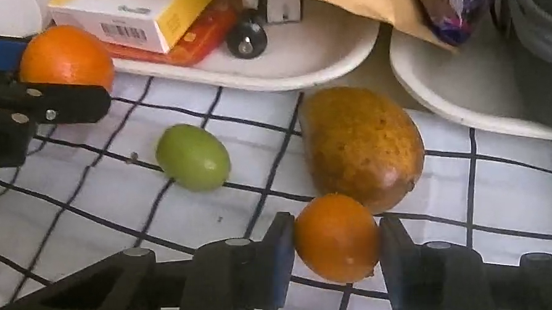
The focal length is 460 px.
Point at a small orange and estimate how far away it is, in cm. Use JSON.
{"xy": [336, 238], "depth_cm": 12.8}
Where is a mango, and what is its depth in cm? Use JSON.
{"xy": [361, 146], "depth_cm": 18.9}
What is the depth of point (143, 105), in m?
0.248
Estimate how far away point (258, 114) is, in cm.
24.3
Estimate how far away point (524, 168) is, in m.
0.215
